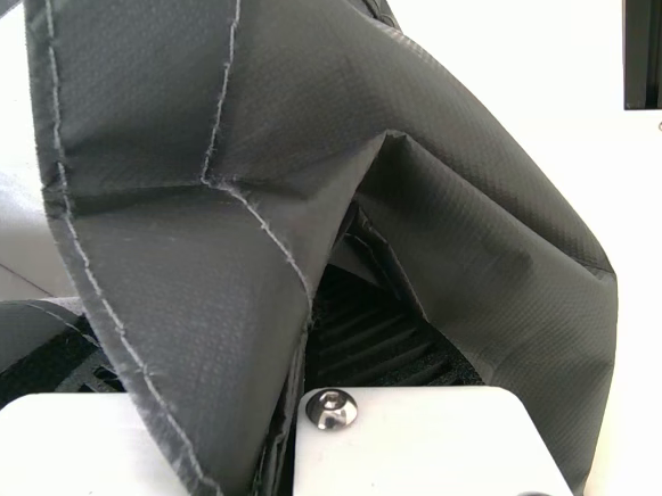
**Question:** How far apart, point to point, are the spot at [598, 106] and the spot at [589, 73]?
A: 1.6 in
B: 2.9 in
**Answer:** A

**Question:** i need the depth for the spot at [512, 24]
A: 31.9 in
B: 15.3 in
**Answer:** B

**Question:** What's the z-distance of the spot at [598, 106] from the camera?
A: 24.6 in
B: 16.7 in
**Answer:** B

**Question:** is the camera less than 30 in away from the spot at [589, 73]
A: No
B: Yes
**Answer:** B

